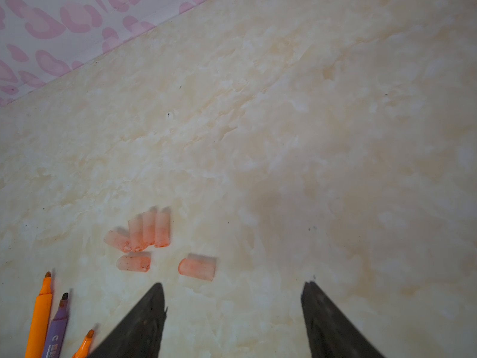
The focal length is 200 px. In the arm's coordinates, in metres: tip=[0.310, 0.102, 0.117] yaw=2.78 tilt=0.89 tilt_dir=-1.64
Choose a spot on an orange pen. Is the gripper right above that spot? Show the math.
Orange pen: at (38, 330)
Going straight down, the gripper lands at: (268, 279)
Error right in the picture ≈ -0.279 m
Error up in the picture ≈ -0.055 m
Picture right, in the arm's axes = (cos(yaw), sin(yaw)) = (cos(2.78), sin(2.78)) = (-0.935, 0.354)
Picture up, in the arm's axes = (-sin(yaw), cos(yaw)) = (-0.354, -0.935)
Move = error right × picture right + error up × picture up = -0.279 × (-0.935, 0.354) + (-0.055) × (-0.354, -0.935) = (0.280, -0.047) m
Target = tip + move = (0.310, 0.102) + (0.280, -0.047) = (0.590, 0.055) m
Length of the move = √(0.280² + (-0.047)²) = 0.284 m
Lined up (within 0.02 m)? 0.284 ≥ 0.02, so no
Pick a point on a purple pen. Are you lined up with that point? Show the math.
Purple pen: at (56, 331)
Going straight down, the gripper lands at: (268, 279)
Error right in the picture ≈ -0.248 m
Error up in the picture ≈ -0.054 m
Picture right, in the arm's axes = (cos(yaw), sin(yaw)) = (cos(2.78), sin(2.78)) = (-0.935, 0.354)
Picture up, in the arm's axes = (-sin(yaw), cos(yaw)) = (-0.354, -0.935)
Move = error right × picture right + error up × picture up = -0.248 × (-0.935, 0.354) + (-0.054) × (-0.354, -0.935) = (0.251, -0.037) m
Target = tip + move = (0.310, 0.102) + (0.251, -0.037) = (0.561, 0.065) m
Length of the move = √(0.251² + (-0.037)²) = 0.254 m
Lined up (within 0.02 m)? 0.254 ≥ 0.02, so no
